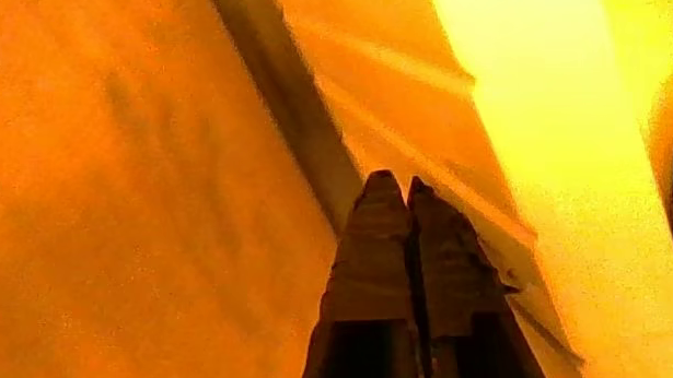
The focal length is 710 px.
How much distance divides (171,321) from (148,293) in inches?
1.14

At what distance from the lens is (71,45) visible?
0.460 meters

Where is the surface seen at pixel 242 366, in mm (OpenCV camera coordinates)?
(-75, 141, 550)

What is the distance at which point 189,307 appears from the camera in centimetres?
52.6

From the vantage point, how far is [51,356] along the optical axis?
507 mm

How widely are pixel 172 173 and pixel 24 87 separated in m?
0.108

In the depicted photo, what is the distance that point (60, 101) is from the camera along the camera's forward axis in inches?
18.35

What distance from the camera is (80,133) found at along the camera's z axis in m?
0.475

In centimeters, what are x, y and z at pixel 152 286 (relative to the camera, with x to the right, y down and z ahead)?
(-13.6, 7.3, 51.4)

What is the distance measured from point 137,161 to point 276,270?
0.429ft

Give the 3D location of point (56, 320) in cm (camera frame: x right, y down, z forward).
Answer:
(-20.3, 9.6, 50.1)

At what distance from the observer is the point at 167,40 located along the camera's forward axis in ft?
1.560

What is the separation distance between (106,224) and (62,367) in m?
0.116

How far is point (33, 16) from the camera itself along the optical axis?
451 mm

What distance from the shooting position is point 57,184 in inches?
18.84

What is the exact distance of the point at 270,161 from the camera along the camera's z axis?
513 millimetres
